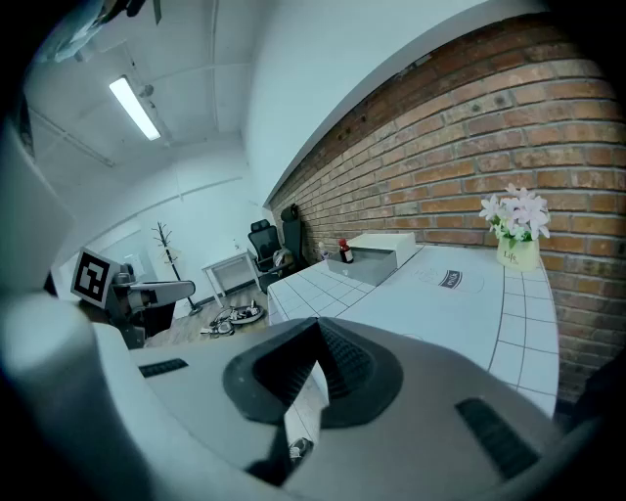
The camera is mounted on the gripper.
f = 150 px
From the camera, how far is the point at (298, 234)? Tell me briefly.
In camera coordinates, the point at (298, 234) has a depth of 147.7 cm.
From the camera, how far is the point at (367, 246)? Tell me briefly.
In camera coordinates, the point at (367, 246) has a depth of 54.4 cm.
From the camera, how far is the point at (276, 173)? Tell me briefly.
In camera coordinates, the point at (276, 173) has a depth of 142.3 cm.
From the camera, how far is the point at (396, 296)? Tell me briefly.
In camera coordinates, the point at (396, 296) has a depth of 32.6 cm.
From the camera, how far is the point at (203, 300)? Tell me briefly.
In camera coordinates, the point at (203, 300) has a depth of 244.2 cm.
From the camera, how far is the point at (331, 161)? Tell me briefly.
In camera coordinates, the point at (331, 161) has a depth of 88.3 cm.
